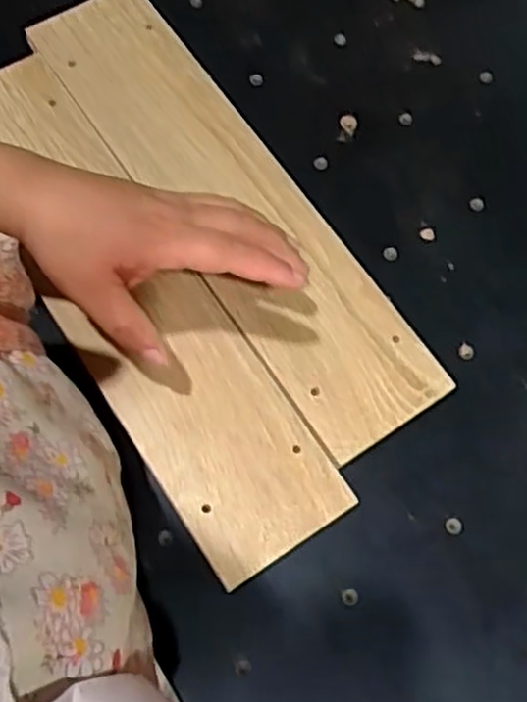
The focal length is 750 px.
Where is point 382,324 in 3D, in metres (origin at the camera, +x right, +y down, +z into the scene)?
(0.075, -0.017, 0.481)

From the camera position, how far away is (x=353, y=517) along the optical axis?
440 millimetres

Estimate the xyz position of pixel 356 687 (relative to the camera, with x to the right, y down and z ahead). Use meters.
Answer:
(0.051, 0.186, 0.414)

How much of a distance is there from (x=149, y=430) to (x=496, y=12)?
0.438 m

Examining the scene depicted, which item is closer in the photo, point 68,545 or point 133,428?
point 68,545

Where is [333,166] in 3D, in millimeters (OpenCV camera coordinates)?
(50, -133, 549)

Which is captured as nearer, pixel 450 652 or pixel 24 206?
pixel 24 206

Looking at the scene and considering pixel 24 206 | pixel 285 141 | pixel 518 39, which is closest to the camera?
pixel 24 206

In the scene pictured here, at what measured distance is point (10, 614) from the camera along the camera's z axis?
25.3 centimetres

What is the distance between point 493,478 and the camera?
1.525ft

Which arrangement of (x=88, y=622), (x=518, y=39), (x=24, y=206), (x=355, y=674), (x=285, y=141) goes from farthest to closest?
(x=518, y=39) → (x=285, y=141) → (x=355, y=674) → (x=24, y=206) → (x=88, y=622)

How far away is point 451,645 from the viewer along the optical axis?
42.4cm

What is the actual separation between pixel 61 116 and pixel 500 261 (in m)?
0.320

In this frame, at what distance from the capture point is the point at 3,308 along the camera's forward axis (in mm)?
332

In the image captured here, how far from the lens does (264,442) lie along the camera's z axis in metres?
0.442

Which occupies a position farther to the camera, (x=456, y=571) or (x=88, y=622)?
(x=456, y=571)

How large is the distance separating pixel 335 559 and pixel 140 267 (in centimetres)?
19.9

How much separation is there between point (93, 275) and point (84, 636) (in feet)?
0.579

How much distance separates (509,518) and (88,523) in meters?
0.267

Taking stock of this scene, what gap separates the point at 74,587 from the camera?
0.925 ft

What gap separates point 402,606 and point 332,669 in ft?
0.175

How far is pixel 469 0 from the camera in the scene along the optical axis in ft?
2.034

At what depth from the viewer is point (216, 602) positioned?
42.3 cm
